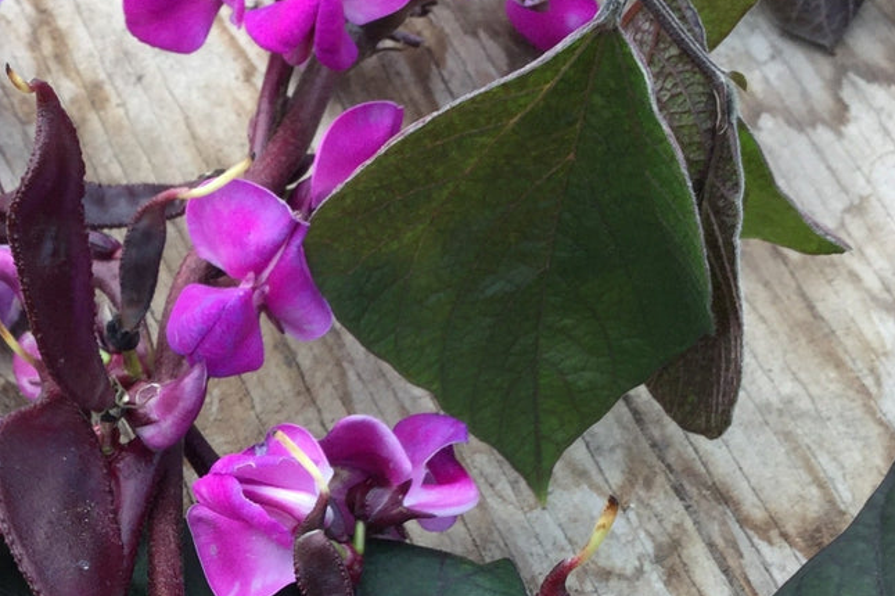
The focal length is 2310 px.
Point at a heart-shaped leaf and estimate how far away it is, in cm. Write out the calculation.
Position in the image: (525, 248)
Edges: (435, 392), (642, 69)
Apparent span = sqrt((642 - 435)**2 + (392 - 69)**2) = 384 px
Real span ~ 4.8 cm
Depth = focal length * real span / apparent span = 2310 * 4.8 / 384 = 28.9 cm
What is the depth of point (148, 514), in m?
0.284
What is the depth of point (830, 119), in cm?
36.5
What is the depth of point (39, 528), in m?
0.265
